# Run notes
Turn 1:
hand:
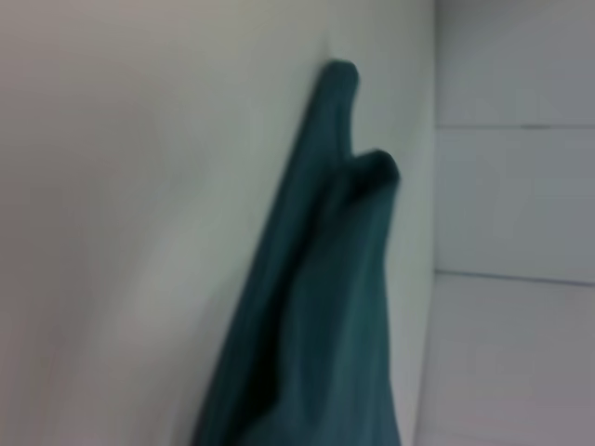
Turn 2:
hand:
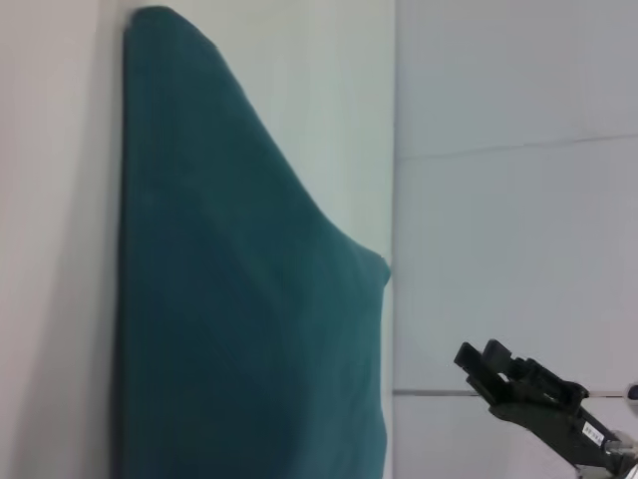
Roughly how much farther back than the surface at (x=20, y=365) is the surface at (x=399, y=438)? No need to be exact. 0.64 m
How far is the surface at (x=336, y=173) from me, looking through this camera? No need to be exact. 0.58 m
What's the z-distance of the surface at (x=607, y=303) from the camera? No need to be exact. 0.78 m
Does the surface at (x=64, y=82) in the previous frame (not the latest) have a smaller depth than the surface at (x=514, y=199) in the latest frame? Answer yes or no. yes
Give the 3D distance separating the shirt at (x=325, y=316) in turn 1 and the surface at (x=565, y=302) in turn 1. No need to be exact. 1.02 m
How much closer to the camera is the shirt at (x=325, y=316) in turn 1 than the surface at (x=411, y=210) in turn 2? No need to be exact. 0.69 m
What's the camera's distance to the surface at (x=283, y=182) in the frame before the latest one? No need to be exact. 0.25 m
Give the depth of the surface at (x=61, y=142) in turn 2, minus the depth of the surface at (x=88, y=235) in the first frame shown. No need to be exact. 0.07 m
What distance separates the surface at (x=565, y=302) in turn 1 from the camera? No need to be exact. 1.12 m
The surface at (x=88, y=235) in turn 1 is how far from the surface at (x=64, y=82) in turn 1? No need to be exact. 0.03 m
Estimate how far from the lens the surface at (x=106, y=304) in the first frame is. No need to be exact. 0.13 m
